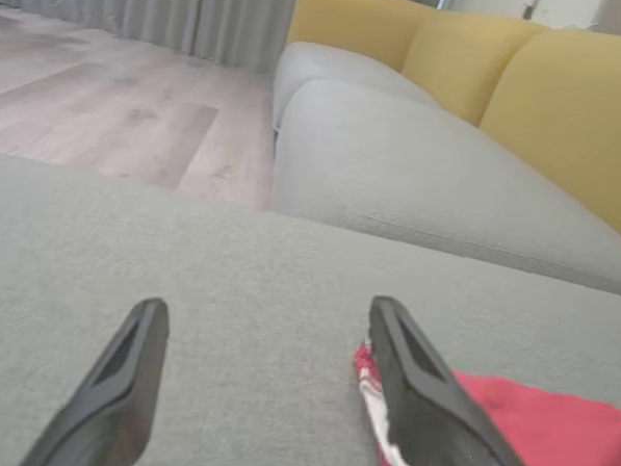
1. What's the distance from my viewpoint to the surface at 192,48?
143.3 in
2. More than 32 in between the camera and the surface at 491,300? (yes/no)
no
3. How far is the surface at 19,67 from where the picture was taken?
83.5 in
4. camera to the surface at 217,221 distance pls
16.9 in
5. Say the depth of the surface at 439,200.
29.1 in
